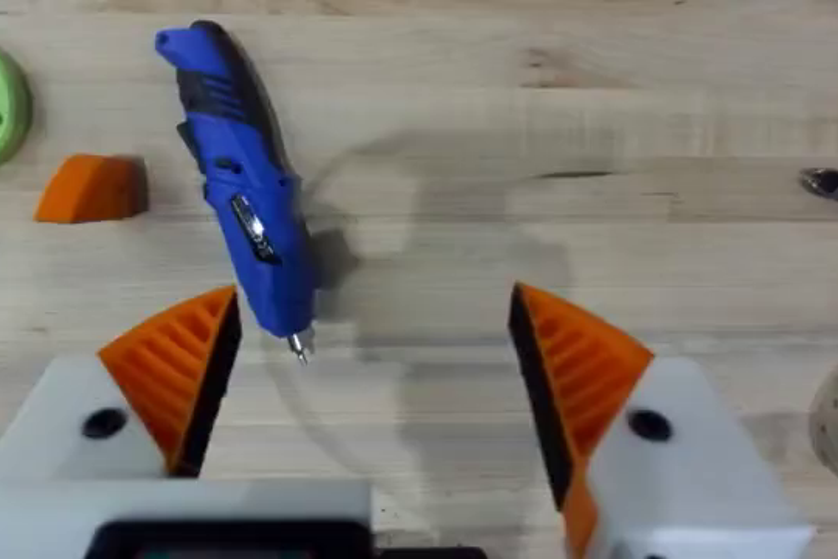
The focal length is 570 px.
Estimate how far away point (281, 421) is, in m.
0.41
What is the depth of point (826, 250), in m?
0.41
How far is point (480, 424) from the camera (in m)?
0.41
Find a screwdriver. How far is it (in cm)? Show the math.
Position in the image: (241, 171)
Endpoints: (209, 204), (293, 172)
Span in pixels = √((293 − 209)² + (204 − 172)²) = 90 px
Actual span ≈ 5.7 cm
Depth = focal length × actual span ÷ span in pixels = 570 × 5.7 ÷ 90 = 36.1 cm
